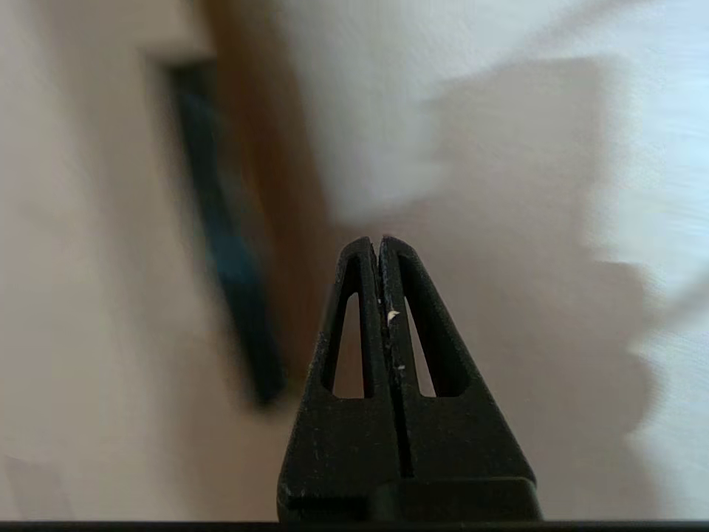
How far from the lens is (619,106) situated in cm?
17.7

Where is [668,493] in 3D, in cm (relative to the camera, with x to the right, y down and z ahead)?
(12.8, 9.3, 19.6)

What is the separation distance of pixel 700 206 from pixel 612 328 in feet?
0.181

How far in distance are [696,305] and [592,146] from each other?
0.070 meters

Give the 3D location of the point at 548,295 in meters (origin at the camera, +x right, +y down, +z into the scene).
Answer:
(0.082, 0.013, 0.205)

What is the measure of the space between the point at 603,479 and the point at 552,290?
0.282ft

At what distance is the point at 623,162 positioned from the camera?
0.593 ft

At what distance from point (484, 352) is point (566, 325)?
1.46 inches

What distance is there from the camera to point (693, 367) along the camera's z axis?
183 mm

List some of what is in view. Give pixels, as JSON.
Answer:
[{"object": "tape strip", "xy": [224, 236]}]

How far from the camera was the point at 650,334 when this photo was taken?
0.189 m

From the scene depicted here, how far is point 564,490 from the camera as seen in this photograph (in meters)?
0.218

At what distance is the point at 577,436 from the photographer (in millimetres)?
210

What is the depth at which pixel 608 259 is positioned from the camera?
19.1 centimetres

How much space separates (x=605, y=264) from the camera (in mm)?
192
